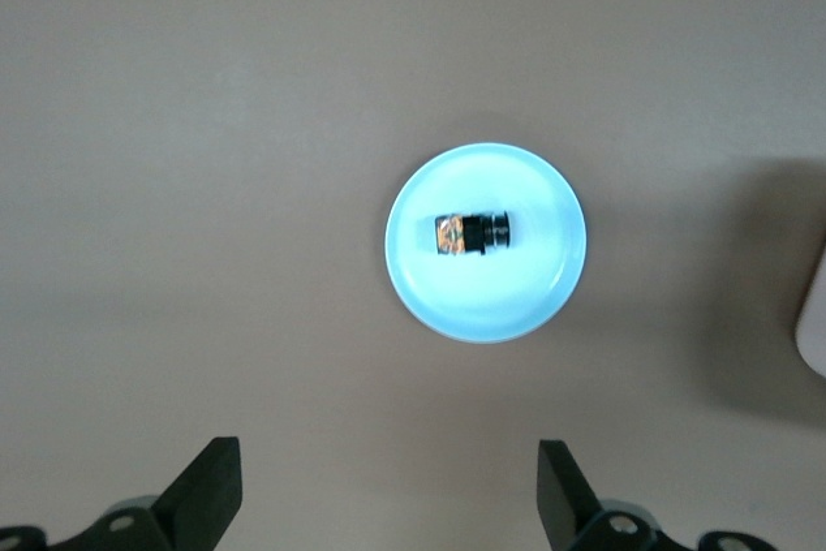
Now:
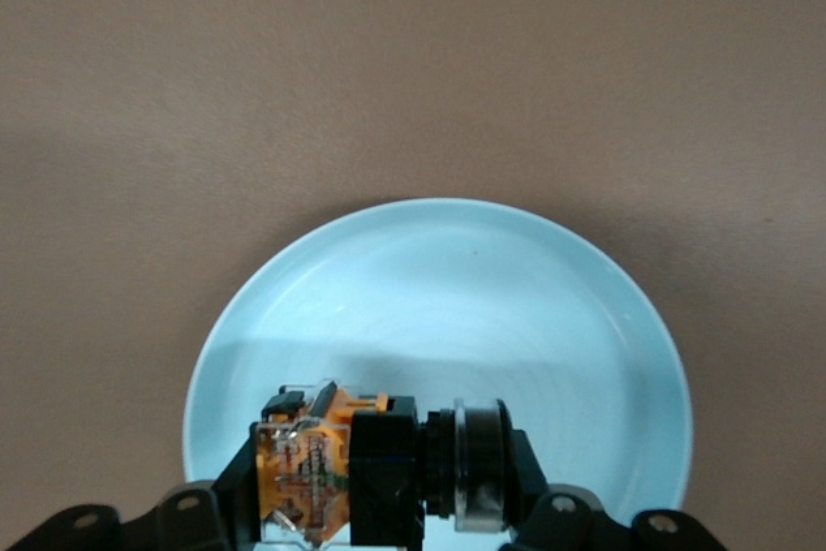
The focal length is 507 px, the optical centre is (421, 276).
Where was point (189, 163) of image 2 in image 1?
[373, 142]
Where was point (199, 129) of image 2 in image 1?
[376, 128]
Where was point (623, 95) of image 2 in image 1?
[545, 93]
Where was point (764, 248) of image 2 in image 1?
[614, 150]
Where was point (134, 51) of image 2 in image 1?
[349, 100]
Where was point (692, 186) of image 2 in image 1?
[579, 127]
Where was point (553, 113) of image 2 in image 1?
[517, 104]
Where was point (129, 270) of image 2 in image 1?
[351, 188]
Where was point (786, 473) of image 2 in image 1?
[639, 250]
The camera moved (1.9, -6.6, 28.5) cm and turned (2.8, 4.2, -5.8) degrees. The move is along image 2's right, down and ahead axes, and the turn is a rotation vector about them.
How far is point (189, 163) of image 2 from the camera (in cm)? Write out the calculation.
Match in image 1: (373, 142)
Lens distortion: small
Without the rotation = (373, 142) rotated by (-2.8, -4.2, 5.8) degrees = (349, 161)
Parallax in x = 349 - 189 = 160 px
Pixels from centre = 349 - 421 = -72 px
Depth = (focal length × move right - pixels from centre × move ahead) / parallax = (507 × 1.9 - (-72) × 28.5) / 160 = (963.3 - (-2052)) / 160 = 3015.3 / 160 = 18.8 cm
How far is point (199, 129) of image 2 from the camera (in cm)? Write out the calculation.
Match in image 1: (376, 128)
Lens distortion: small
Without the rotation = (376, 128) rotated by (-2.8, -4.2, 5.8) degrees = (353, 148)
Parallax in x = 353 - 199 = 154 px
Pixels from centre = 353 - 421 = -68 px
Depth = (focal length × move right - pixels from centre × move ahead) / parallax = (507 × 1.9 - (-68) × 28.5) / 154 = (963.3 - (-1938)) / 154 = 2901.3 / 154 = 18.8 cm
